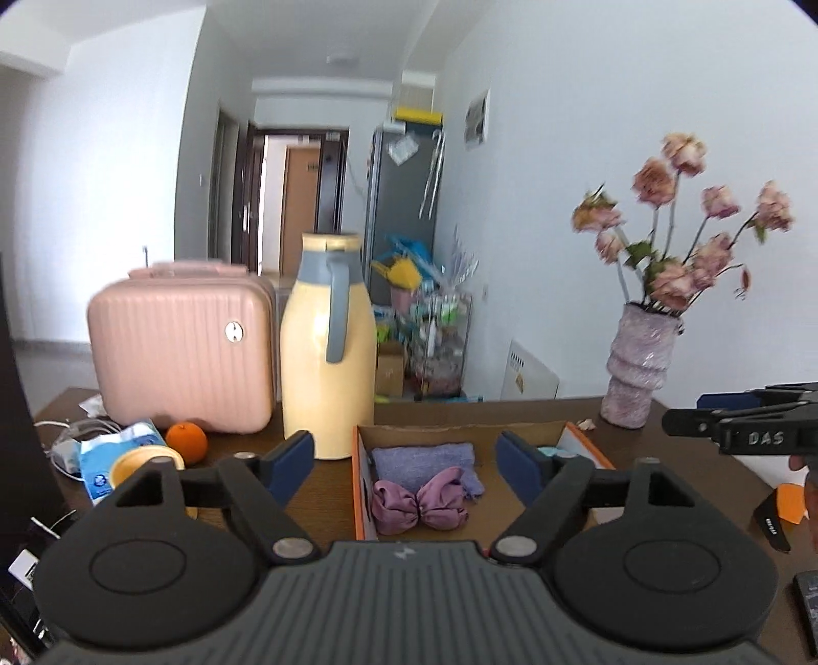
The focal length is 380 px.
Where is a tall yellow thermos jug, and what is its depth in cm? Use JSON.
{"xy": [327, 326], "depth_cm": 46.9}
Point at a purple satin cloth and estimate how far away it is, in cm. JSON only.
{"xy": [438, 502], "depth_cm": 40.9}
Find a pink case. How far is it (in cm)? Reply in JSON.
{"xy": [183, 335], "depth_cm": 47.4}
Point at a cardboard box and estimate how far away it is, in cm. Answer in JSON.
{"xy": [498, 506], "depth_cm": 46.3}
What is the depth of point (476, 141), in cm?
213.7
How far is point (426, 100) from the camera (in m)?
3.208
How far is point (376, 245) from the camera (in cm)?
308.6
